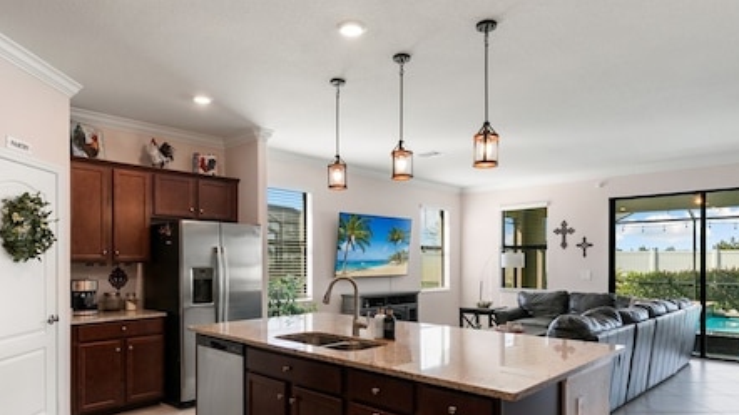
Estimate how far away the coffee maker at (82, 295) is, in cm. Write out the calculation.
Edges: (84, 278), (84, 311)
Physical size ≈ 29.4 cm
Size in pixels = 311 − 278 = 33 px
Focal length ≈ 500 px
Distance = focal length × physical size / size in pixels = 500 × 29.4 / 33 = 445.5 cm
